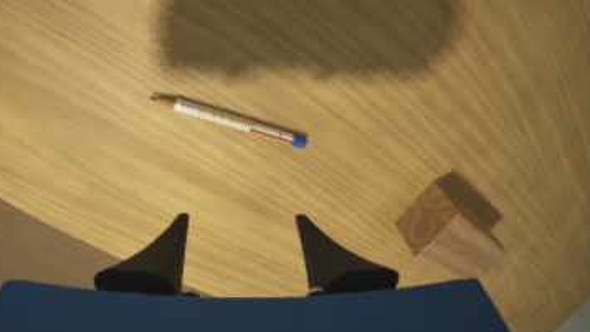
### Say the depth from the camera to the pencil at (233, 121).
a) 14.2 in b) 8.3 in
b

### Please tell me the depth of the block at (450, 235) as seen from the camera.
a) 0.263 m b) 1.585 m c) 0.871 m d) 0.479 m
a

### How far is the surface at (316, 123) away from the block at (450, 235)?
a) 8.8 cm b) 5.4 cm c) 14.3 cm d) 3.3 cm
c

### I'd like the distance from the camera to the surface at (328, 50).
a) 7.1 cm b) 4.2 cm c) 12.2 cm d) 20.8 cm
d

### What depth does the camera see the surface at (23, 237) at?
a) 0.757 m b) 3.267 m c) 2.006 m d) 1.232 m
d

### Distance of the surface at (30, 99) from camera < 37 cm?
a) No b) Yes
b

